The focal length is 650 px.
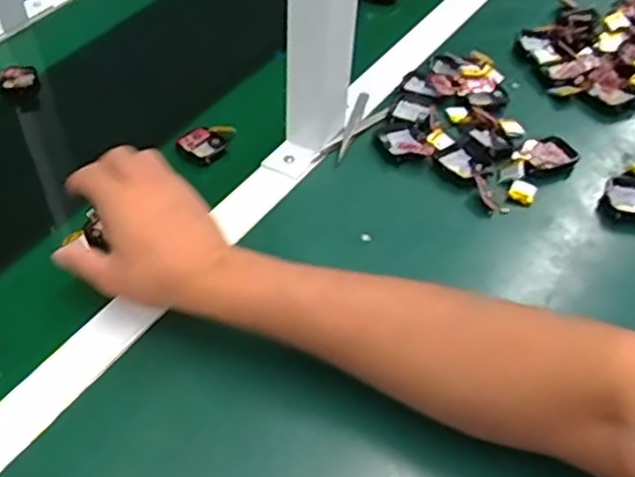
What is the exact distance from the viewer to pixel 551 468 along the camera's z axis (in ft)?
1.233

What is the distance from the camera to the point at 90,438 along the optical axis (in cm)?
38.2

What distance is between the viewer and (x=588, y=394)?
0.346m

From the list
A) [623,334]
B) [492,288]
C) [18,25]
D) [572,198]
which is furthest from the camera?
[18,25]

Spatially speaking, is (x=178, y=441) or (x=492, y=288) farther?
(x=492, y=288)

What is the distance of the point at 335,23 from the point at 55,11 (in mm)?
433

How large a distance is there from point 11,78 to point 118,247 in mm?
365

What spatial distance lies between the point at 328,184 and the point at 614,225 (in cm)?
22.0

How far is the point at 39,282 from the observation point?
46.0 centimetres

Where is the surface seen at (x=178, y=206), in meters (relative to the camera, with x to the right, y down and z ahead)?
(-0.094, -0.021, 0.430)

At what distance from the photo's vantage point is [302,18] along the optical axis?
531 millimetres

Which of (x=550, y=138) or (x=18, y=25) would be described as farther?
(x=18, y=25)

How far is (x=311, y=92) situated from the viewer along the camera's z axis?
22.39 inches

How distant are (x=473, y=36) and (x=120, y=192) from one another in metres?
0.488

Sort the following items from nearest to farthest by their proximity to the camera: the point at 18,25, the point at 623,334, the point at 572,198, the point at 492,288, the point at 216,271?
the point at 623,334 → the point at 216,271 → the point at 492,288 → the point at 572,198 → the point at 18,25

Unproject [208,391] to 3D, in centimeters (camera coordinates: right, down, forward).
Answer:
(-7.3, 10.1, 41.4)

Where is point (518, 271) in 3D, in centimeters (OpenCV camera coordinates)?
(14.5, 2.7, 51.0)

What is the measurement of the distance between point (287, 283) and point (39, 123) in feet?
1.950

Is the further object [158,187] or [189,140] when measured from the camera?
[189,140]

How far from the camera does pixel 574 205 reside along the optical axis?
0.557m

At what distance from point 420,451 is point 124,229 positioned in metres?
0.231

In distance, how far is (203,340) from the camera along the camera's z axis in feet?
1.445

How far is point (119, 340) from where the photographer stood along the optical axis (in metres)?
0.439
